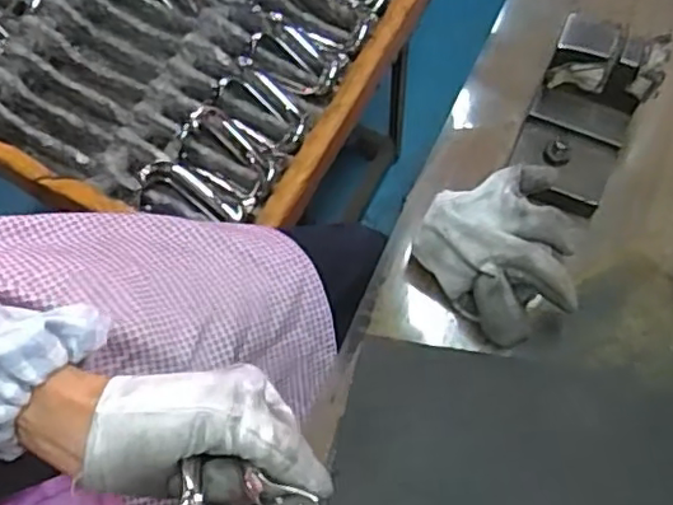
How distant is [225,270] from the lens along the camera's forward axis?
0.571m

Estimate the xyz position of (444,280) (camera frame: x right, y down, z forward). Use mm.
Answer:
(65, 17, 436)

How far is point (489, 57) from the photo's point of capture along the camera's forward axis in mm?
518

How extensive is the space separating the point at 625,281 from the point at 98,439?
33.0 centimetres

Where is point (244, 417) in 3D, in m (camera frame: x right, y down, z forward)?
(-0.039, 0.071, 0.311)

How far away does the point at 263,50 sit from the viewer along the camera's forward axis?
0.840 m

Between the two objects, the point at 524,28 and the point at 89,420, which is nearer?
the point at 89,420

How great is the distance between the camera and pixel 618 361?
437 millimetres

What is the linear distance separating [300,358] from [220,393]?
0.262 meters

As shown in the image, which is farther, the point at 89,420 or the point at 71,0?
the point at 71,0

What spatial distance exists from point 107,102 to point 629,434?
2.136 ft

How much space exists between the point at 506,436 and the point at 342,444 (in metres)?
0.094

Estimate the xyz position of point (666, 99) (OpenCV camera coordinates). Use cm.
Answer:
(22.8, -10.6, 50.9)

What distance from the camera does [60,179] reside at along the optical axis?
2.404ft

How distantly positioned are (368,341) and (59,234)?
0.259m

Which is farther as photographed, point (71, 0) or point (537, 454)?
point (71, 0)

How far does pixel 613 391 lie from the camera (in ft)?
1.400

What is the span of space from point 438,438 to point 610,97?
241mm

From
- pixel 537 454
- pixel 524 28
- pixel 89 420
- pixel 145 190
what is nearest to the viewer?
pixel 89 420

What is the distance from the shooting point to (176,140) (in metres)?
0.779

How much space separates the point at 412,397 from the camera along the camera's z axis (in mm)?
429

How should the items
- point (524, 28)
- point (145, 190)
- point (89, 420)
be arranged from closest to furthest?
point (89, 420), point (524, 28), point (145, 190)

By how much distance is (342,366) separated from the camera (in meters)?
0.452
